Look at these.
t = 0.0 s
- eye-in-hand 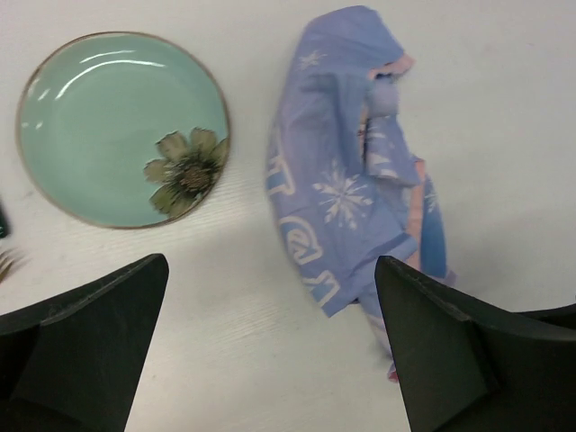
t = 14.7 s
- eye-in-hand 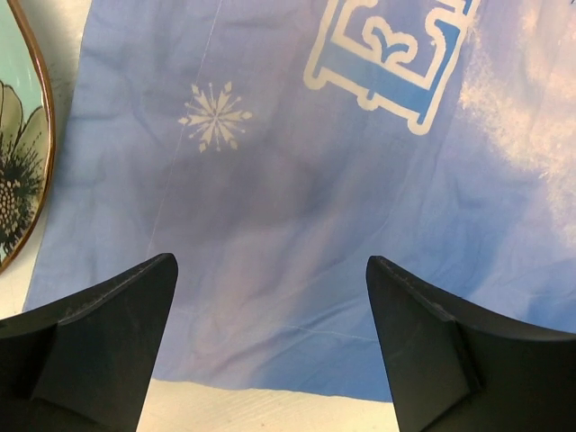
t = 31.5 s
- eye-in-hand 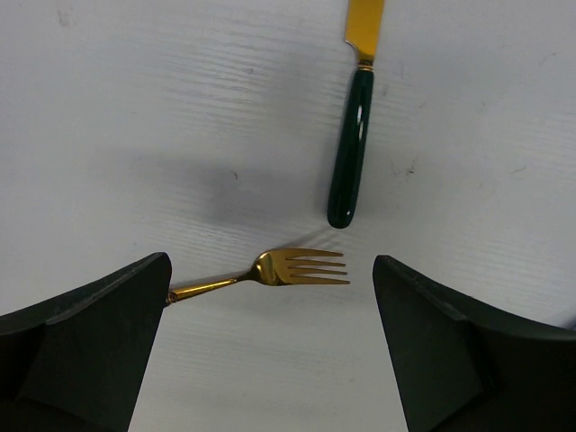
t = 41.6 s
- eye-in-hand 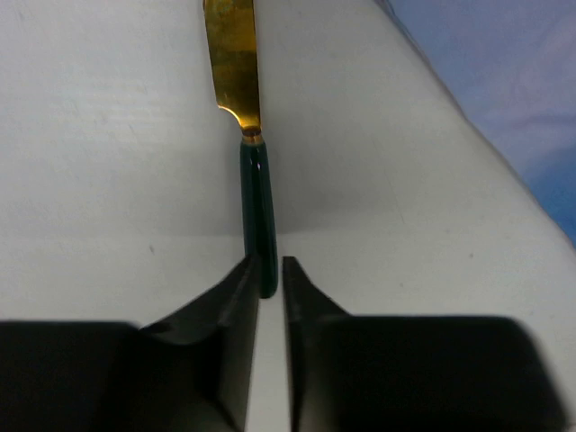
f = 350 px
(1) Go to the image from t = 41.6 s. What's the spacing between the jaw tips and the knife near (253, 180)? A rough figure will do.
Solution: 35 millimetres
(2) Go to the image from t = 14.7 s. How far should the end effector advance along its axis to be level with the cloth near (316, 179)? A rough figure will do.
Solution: 59 millimetres
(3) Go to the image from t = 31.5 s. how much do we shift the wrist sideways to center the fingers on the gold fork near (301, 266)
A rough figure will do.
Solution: 16 millimetres right
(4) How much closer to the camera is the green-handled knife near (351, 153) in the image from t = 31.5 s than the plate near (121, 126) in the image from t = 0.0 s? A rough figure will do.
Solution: 185 millimetres
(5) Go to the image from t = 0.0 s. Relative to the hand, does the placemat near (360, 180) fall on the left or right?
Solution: Right
